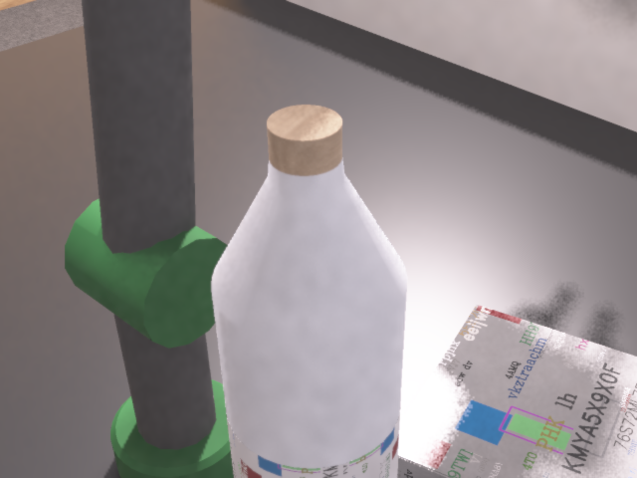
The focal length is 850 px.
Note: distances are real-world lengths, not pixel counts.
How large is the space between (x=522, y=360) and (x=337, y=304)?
0.318 meters

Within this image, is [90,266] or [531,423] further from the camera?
[531,423]

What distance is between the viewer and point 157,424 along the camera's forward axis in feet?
1.794

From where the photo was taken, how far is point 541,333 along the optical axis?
2.131ft

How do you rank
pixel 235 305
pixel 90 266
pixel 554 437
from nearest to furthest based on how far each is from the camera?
pixel 235 305
pixel 90 266
pixel 554 437

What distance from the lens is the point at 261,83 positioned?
3.540 feet

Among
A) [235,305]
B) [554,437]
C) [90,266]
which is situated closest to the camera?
[235,305]

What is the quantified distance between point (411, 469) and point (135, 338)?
0.652 ft

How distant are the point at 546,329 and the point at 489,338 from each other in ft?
0.154

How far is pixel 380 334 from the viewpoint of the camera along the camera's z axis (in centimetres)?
36.2

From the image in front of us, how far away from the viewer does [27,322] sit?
2.357ft

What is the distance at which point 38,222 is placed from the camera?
0.837 m

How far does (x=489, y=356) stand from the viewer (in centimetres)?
63.1

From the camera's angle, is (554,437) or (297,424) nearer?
(297,424)

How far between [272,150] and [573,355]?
1.240 feet

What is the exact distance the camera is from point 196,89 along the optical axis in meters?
1.068

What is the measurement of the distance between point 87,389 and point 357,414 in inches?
13.22

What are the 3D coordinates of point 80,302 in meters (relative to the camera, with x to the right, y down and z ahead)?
(-0.204, 0.054, 0.738)

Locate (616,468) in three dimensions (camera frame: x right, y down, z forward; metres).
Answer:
(0.192, 0.148, 0.544)

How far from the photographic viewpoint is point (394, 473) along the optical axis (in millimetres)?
439

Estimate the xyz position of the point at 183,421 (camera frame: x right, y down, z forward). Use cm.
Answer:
(-8.6, 11.6, 54.8)

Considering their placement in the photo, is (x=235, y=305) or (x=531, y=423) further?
(x=531, y=423)

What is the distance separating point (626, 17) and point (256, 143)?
16.73 inches
